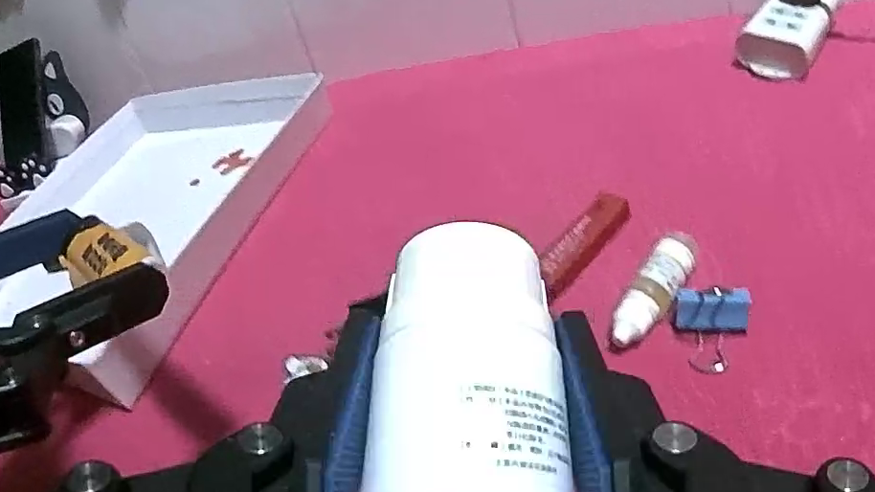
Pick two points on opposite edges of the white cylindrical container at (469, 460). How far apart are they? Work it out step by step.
Physical size ≈ 3.2 cm
Edges: (371, 386), (563, 386)
Size in pixels = 563 − 371 = 192 px
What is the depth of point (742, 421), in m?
0.191
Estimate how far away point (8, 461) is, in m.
0.235
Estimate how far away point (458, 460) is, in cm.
7.8
